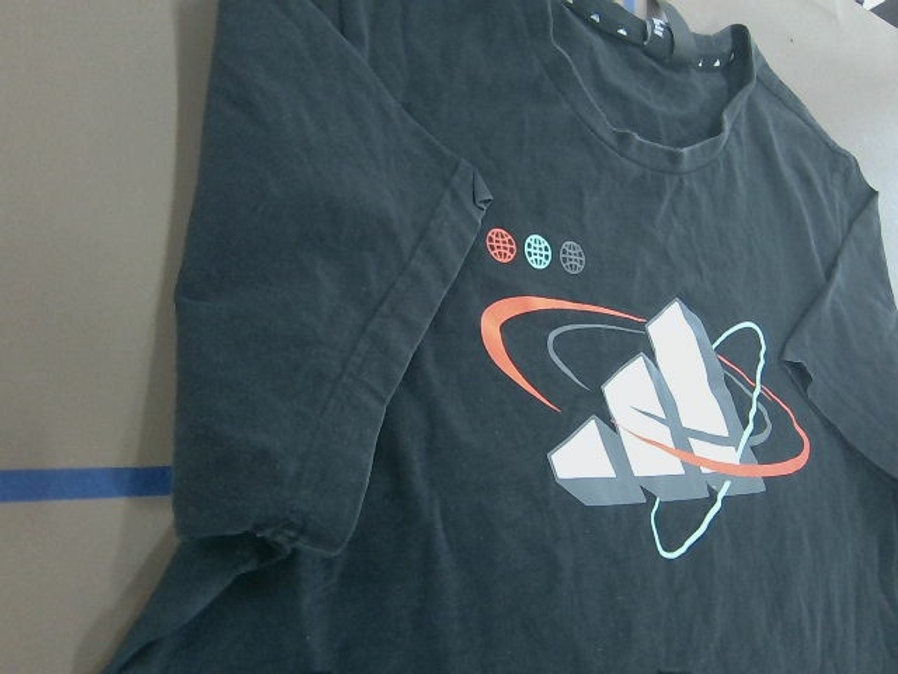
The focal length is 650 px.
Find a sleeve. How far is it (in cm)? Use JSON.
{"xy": [334, 223], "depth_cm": 26.7}
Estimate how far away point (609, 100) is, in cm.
38.0
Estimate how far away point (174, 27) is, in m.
0.255
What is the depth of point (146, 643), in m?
0.212
